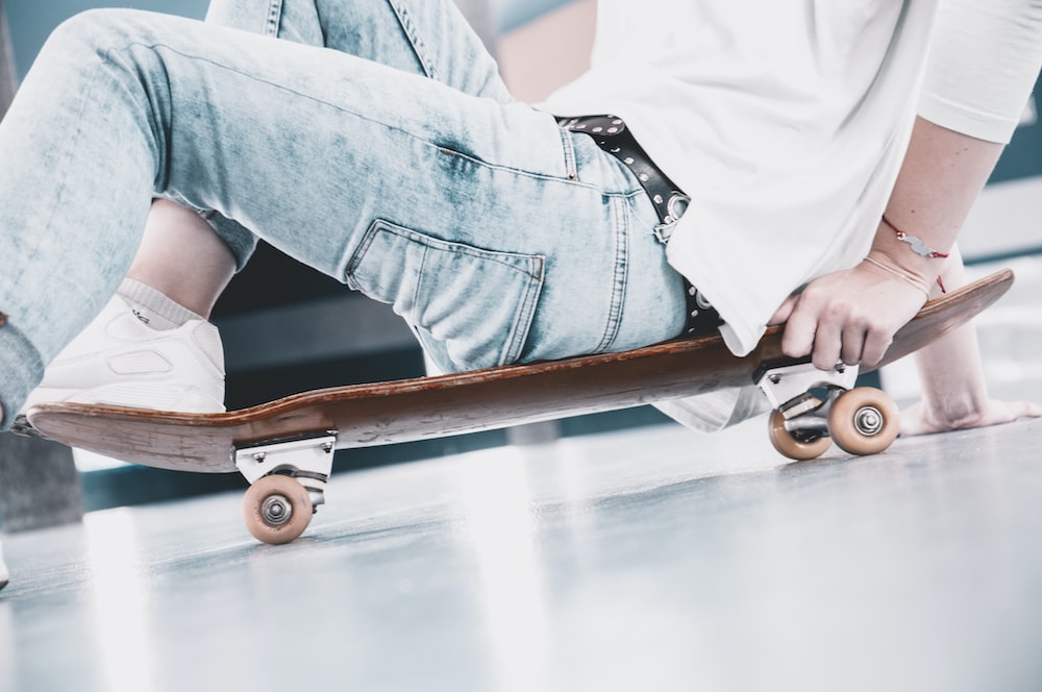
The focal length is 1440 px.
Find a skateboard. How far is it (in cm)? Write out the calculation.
Location: (501, 401)
Edges: (42, 430), (1005, 292)
Span in pixels = √((1005 − 42)² + (430 − 292)²) = 973 px
Real span ≈ 83.6 cm
Distance from the camera = focal length × real span ÷ span in pixels = 1440 × 83.6 ÷ 973 = 123.7 cm
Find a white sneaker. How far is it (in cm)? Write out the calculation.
Location: (139, 366)
Edges: (47, 368), (222, 364)
Span in pixels = √((222 − 47)² + (368 − 364)²) = 175 px
Real span ≈ 14.4 cm
Distance from the camera = focal length × real span ÷ span in pixels = 1440 × 14.4 ÷ 175 = 118.5 cm
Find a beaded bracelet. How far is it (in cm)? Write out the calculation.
Location: (914, 242)
Edges: (883, 220), (943, 257)
Span in pixels = √((943 − 883)² + (257 − 220)²) = 70 px
Real span ≈ 6.0 cm
Distance from the camera = focal length × real span ÷ span in pixels = 1440 × 6.0 ÷ 70 = 123.4 cm
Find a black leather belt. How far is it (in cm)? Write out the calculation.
Location: (658, 195)
Edges: (603, 116), (718, 326)
Span in pixels = √((718 − 603)² + (326 − 116)²) = 239 px
Real span ≈ 20.0 cm
Distance from the camera = focal length × real span ÷ span in pixels = 1440 × 20.0 ÷ 239 = 120.5 cm
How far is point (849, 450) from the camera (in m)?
1.249
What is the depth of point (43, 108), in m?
1.016
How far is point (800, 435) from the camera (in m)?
1.301
